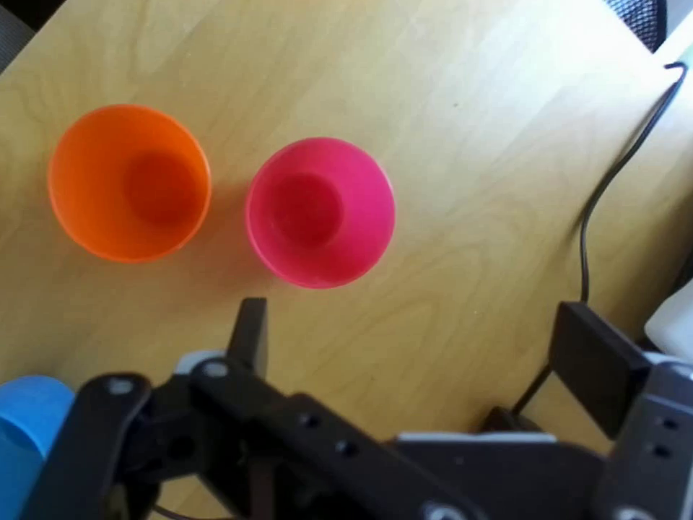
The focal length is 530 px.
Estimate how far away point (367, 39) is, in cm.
34.1
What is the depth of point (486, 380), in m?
0.380
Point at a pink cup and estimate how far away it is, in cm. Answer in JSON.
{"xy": [320, 212], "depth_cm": 34.3}
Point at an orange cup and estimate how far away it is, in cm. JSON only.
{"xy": [130, 185], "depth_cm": 33.4}
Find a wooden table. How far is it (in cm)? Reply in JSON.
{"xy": [494, 238], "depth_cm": 36.6}
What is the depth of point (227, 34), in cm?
33.3
